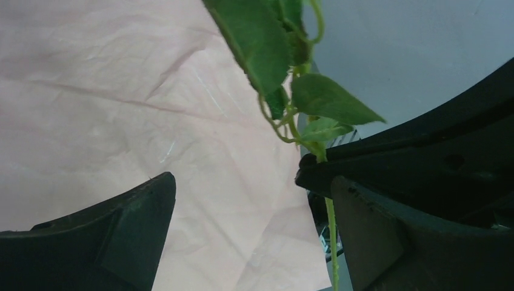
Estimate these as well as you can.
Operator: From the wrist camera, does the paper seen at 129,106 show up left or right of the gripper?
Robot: The answer is left.
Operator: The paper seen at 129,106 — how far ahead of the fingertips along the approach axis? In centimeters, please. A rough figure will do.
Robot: Close to 15 cm.
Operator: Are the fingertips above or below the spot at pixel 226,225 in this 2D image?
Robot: The fingertips appear above the spot at pixel 226,225 in the 2D image.
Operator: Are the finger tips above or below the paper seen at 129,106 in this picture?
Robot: The finger tips appear below the paper seen at 129,106 in the picture.
